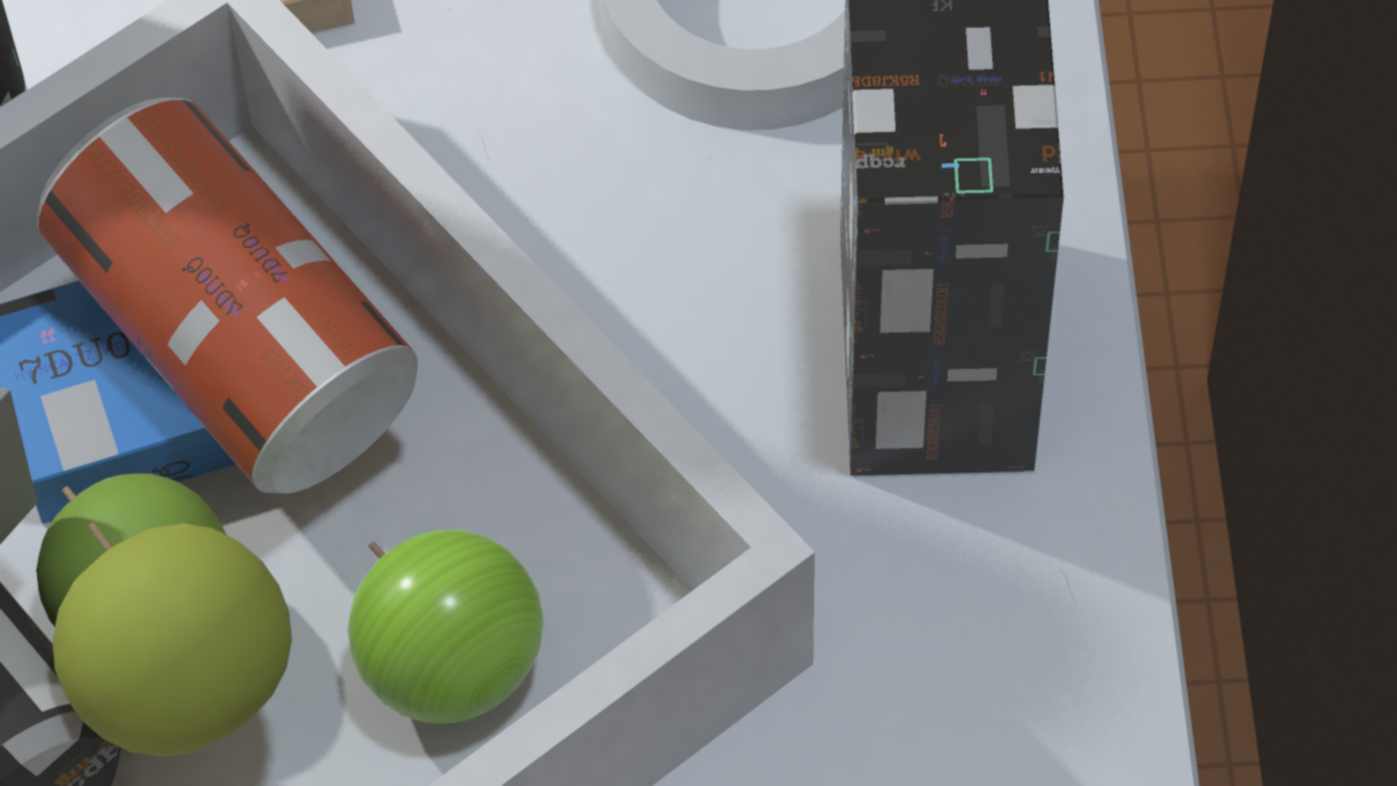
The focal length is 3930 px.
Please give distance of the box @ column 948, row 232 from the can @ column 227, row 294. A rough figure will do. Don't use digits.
Twenty-three centimetres.
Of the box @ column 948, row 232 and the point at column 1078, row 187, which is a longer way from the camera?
The point at column 1078, row 187.
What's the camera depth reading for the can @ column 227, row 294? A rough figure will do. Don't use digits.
One hundred twenty-three centimetres.
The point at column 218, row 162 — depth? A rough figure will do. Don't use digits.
One hundred twenty-six centimetres.
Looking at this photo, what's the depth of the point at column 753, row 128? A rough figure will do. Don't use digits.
One hundred thirty-seven centimetres.
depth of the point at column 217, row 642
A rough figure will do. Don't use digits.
One hundred fifteen centimetres.
